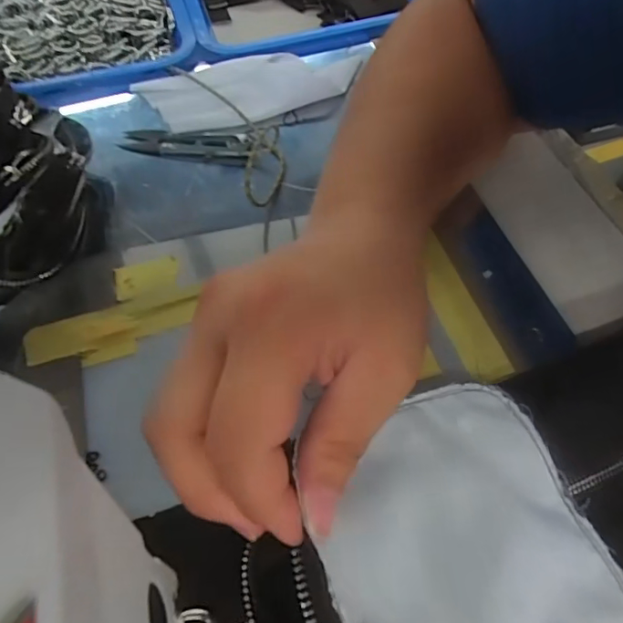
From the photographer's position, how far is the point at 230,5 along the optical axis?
0.502 meters

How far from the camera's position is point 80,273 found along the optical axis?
32.4 cm

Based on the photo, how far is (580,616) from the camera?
205mm

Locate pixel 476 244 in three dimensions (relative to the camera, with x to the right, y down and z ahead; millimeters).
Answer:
(108, -45, 326)

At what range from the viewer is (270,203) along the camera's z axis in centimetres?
34.9

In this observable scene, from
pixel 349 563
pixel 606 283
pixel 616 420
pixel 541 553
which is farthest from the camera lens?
pixel 606 283

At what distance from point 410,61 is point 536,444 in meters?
0.224

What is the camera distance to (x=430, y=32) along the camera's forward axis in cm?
30.4

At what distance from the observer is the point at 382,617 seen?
0.604ft

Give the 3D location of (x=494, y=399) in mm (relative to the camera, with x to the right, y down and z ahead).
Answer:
(88, 41, 248)

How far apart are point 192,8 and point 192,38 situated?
5.2cm

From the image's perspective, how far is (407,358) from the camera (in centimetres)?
18.8

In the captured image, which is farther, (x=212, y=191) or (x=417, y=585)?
(x=212, y=191)

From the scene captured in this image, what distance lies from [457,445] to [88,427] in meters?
0.190

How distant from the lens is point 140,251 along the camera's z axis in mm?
332

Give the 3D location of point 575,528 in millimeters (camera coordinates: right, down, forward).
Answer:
(113, 91, 225)

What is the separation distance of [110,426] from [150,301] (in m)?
0.074

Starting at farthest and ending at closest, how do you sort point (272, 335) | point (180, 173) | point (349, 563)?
point (180, 173) > point (349, 563) > point (272, 335)

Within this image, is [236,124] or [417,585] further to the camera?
[236,124]

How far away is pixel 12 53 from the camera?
43.3cm

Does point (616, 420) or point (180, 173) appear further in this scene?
point (180, 173)

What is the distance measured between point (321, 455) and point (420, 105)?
203mm

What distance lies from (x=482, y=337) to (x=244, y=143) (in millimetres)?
218
